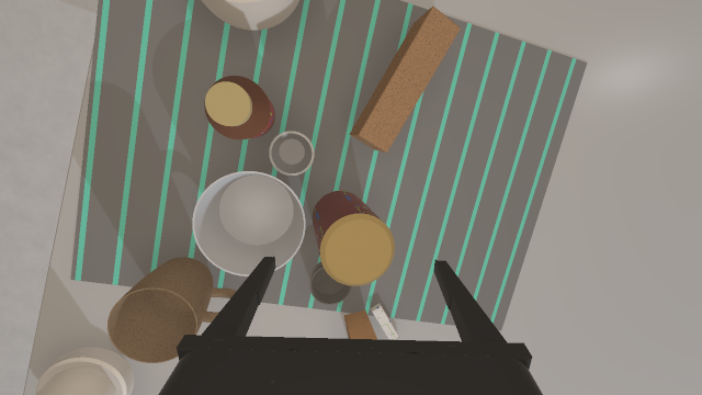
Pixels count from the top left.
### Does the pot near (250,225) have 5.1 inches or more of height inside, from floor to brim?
Nope

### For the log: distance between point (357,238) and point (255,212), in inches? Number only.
5.9

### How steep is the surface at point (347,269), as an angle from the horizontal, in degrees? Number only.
0

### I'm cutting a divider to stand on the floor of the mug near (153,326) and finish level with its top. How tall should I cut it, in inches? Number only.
3.2

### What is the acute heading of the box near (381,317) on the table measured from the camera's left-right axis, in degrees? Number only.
61

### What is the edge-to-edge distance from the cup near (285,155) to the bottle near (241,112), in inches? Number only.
0.4

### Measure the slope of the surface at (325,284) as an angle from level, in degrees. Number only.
0

